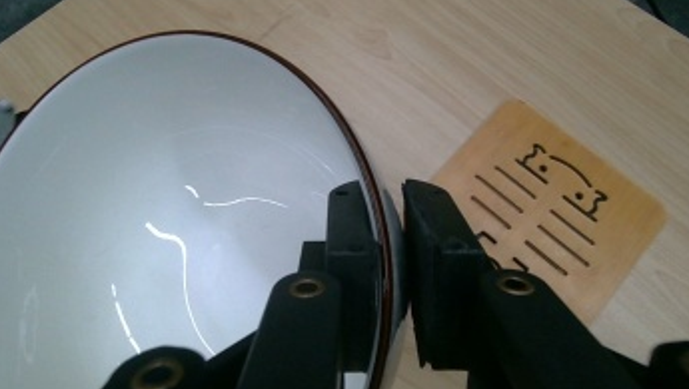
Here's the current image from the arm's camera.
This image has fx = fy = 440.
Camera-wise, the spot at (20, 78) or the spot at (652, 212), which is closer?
The spot at (652, 212)
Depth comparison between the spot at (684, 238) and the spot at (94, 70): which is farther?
The spot at (684, 238)
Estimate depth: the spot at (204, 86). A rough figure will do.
5 in
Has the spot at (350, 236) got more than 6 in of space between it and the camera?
Nope
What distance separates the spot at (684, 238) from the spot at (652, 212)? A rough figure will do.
1 in
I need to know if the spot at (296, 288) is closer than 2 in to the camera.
Nope
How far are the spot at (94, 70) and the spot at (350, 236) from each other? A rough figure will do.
4 in
